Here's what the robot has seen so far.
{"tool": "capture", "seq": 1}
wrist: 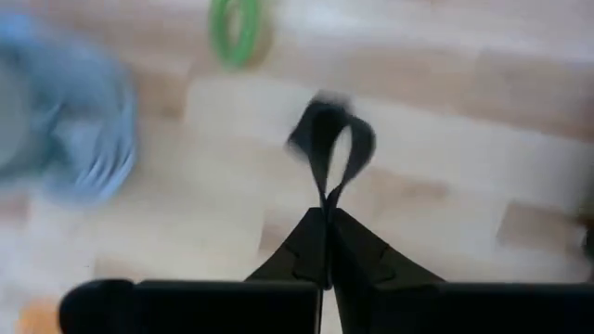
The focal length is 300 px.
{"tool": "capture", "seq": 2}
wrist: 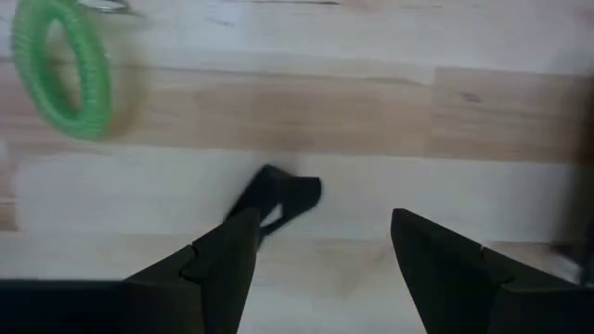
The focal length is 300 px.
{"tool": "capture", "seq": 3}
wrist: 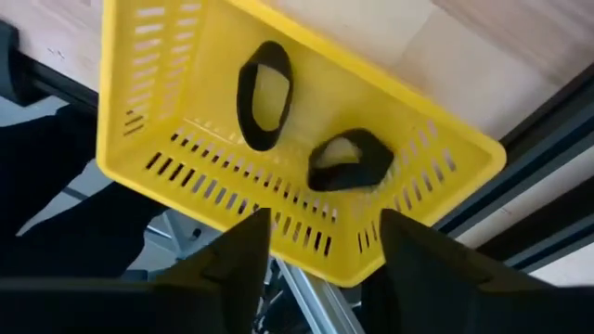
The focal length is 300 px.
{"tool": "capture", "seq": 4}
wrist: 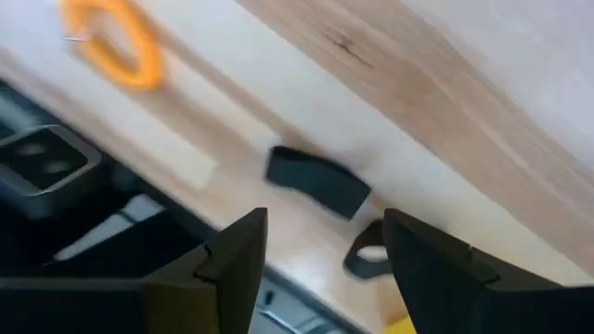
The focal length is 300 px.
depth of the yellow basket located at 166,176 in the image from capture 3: 16.5cm
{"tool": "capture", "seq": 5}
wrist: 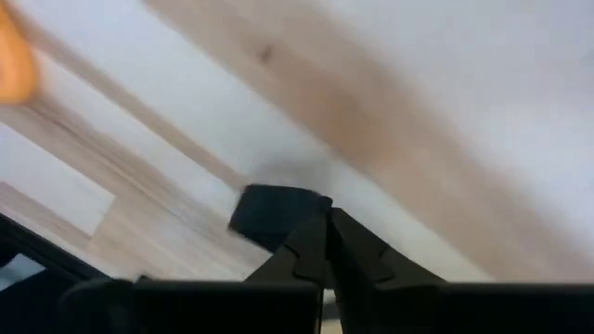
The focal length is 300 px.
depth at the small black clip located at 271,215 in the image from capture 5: 13.0cm
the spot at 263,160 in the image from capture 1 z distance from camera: 22.1cm
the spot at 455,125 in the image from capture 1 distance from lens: 19.0cm
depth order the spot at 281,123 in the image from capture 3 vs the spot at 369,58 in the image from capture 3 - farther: the spot at 281,123 in the image from capture 3
